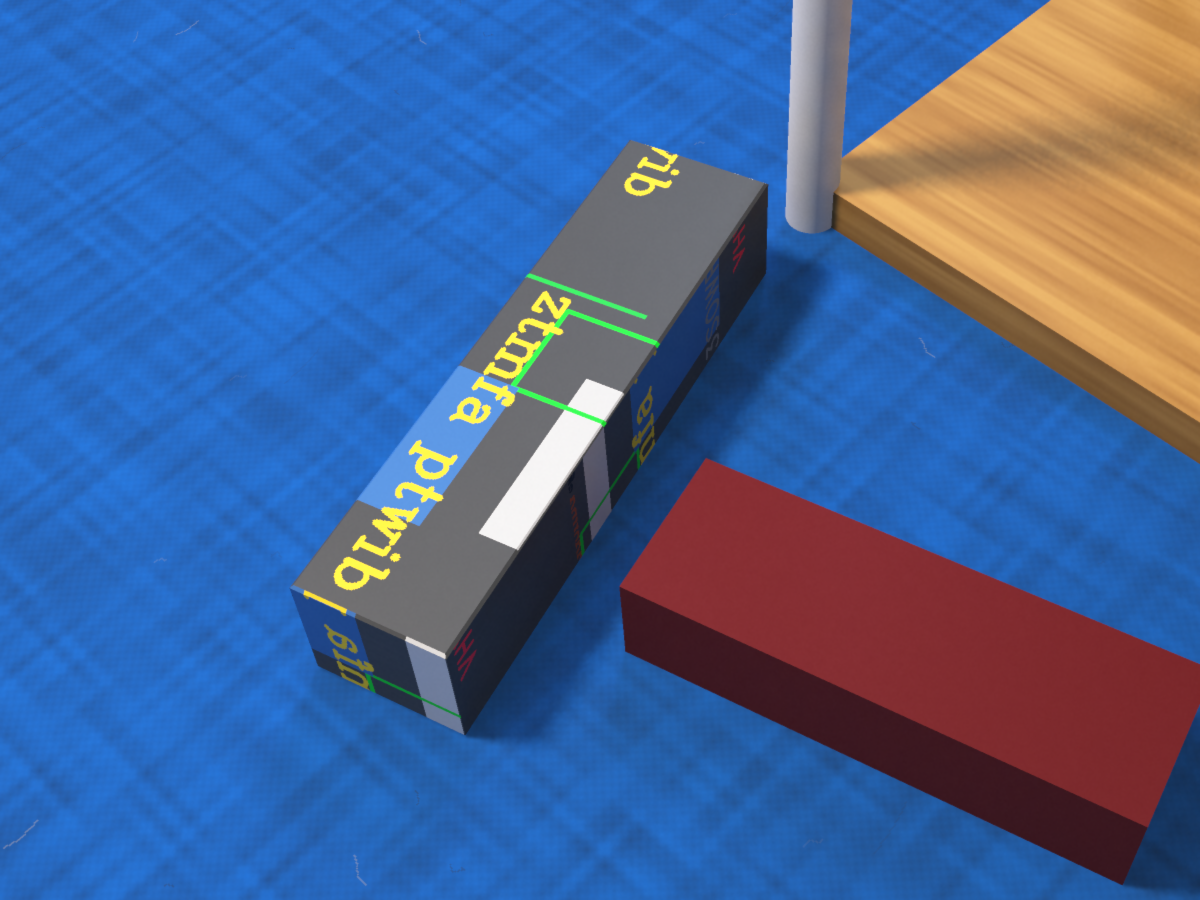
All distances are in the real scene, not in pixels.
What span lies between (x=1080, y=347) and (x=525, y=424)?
158 mm

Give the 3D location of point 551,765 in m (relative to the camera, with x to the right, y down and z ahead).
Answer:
(-0.012, 0.078, 0.425)

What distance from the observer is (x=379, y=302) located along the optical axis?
52.5cm

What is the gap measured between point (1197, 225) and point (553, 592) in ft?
0.72

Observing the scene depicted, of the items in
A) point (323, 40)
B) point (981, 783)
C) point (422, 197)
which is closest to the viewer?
point (981, 783)

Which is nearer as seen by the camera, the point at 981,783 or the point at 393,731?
the point at 981,783

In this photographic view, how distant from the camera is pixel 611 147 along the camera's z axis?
562mm

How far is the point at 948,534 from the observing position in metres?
0.46

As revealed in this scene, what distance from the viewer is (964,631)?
0.41 metres

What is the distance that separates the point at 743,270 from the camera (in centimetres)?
50.1

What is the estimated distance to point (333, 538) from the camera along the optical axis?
42.4cm

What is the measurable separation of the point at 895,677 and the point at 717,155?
0.715ft

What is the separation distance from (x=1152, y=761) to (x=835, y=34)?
0.698 ft

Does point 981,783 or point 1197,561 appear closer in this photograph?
point 981,783

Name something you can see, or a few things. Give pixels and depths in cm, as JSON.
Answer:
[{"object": "block", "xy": [914, 665], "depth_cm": 40.1}]

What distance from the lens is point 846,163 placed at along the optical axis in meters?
0.53

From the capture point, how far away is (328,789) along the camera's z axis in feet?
1.39

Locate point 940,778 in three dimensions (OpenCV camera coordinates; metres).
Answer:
(0.080, 0.077, 0.405)
